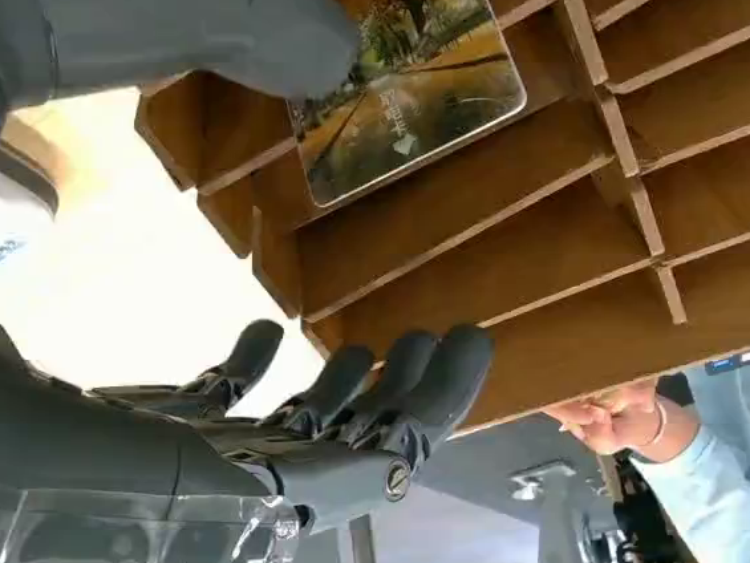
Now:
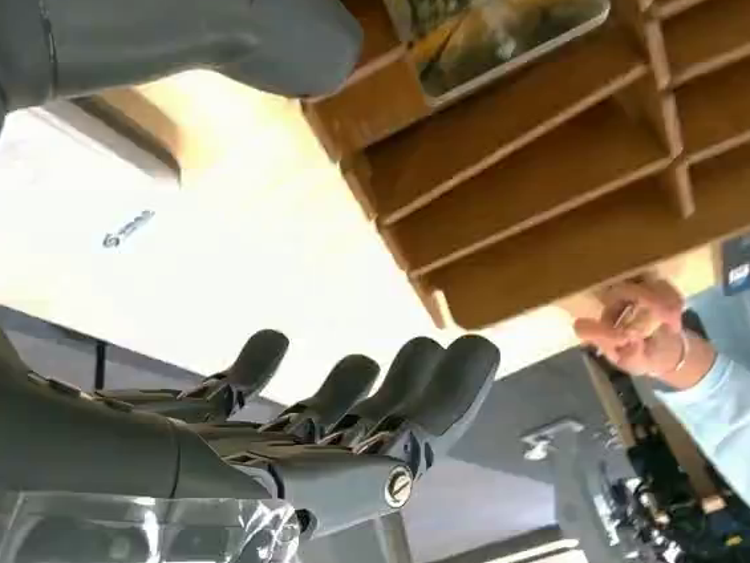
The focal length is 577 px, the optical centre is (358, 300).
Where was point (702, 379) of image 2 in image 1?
[681, 453]
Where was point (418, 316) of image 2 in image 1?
hidden
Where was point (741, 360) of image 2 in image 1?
[725, 435]
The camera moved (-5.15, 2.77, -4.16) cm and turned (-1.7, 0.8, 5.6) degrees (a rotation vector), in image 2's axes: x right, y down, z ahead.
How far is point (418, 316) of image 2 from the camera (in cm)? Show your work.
Same point in image 1: hidden, so can't triangulate
Depth ≈ 49.9 cm
